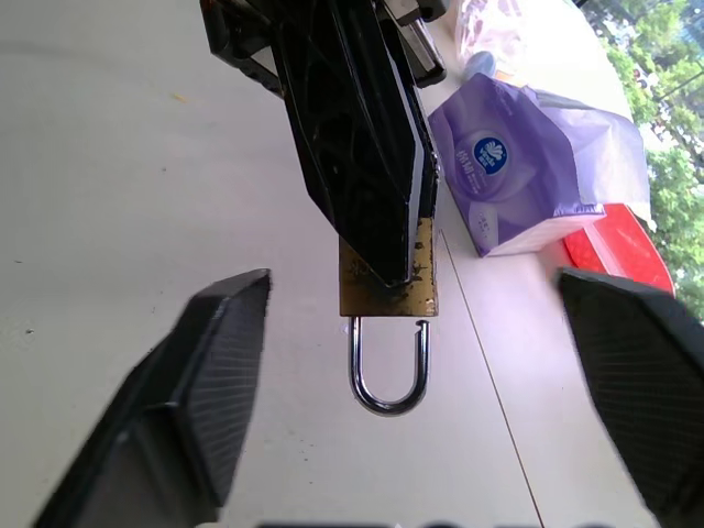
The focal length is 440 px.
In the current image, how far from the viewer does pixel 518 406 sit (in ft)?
0.941

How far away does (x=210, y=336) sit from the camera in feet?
0.223

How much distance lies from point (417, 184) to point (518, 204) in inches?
9.82

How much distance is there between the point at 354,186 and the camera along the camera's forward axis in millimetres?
99

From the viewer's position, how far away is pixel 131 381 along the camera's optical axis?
0.206 ft

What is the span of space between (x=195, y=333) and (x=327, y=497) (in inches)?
5.92

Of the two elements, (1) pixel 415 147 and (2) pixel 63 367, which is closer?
(1) pixel 415 147

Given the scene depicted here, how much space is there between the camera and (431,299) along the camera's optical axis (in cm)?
10.2

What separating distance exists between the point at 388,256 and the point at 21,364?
13.4cm

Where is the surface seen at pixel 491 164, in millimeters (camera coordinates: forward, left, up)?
(337, -112, 77)

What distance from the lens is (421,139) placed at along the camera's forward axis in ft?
0.336

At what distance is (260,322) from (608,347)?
2.66 inches

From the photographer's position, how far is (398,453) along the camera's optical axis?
217 millimetres

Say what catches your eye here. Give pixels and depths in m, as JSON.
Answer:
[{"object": "brass padlock", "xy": [385, 292], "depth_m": 0.103}, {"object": "purple tissue pack", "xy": [527, 165], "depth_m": 0.315}]

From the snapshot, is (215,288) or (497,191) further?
(497,191)

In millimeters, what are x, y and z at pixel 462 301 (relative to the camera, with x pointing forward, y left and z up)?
(310, -83, -28)

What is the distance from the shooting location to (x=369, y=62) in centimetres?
9.4

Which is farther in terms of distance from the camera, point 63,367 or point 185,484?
point 63,367
